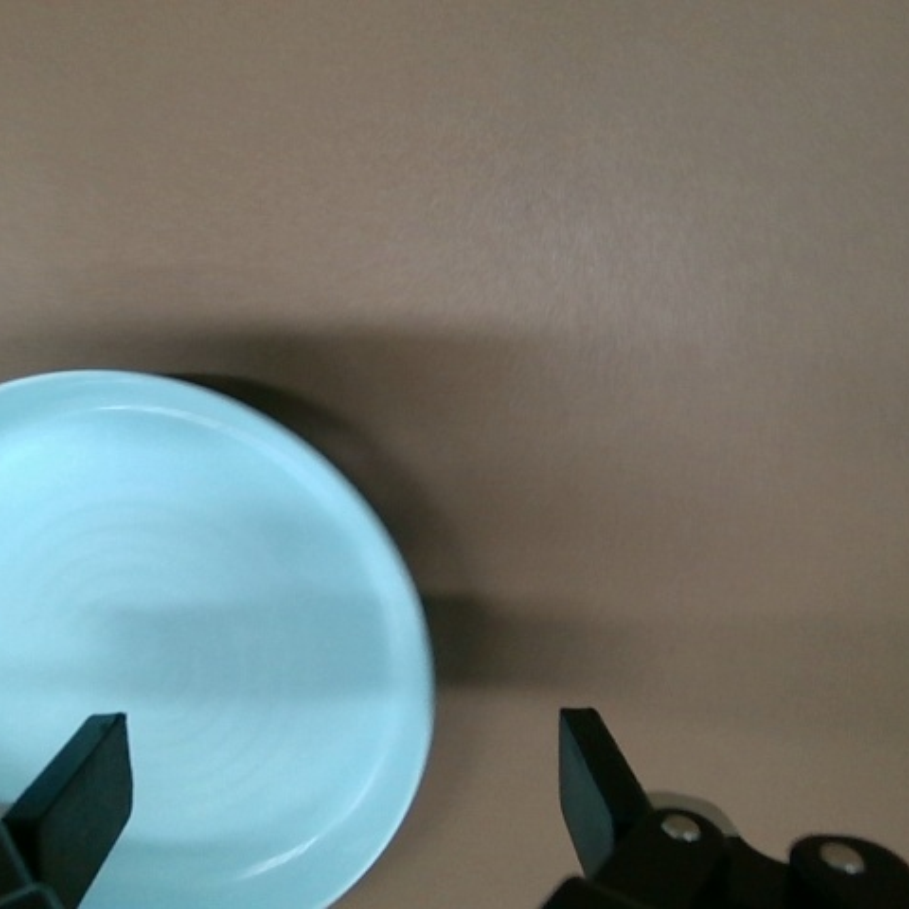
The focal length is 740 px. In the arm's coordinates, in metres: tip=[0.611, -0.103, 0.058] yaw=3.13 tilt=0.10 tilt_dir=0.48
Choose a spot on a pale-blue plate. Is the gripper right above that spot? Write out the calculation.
Pale-blue plate: at (125, 606)
Spot straight below the gripper: (371, 628)
Offset right in the image: about -0.076 m
Offset up in the image: about 0.004 m
Image right, in the arm's axes = (cos(yaw), sin(yaw)) = (cos(3.13), sin(3.13)) = (-1.000, 0.012)
Image up, in the arm's axes = (-sin(yaw), cos(yaw)) = (-0.012, -1.000)
Move = offset right * image right + offset up * image up = -0.076 * (-1.000, 0.012) + 0.004 * (-0.012, -1.000) = (0.076, -0.005) m
Goal = tip + move = (0.611, -0.103) + (0.076, -0.005) = (0.687, -0.108) m
Distance to move = sqrt(0.076^2 + (-0.005)^2) = 0.076 m
Lined up (within 0.02 m)? 0.076 >= 0.02, so no
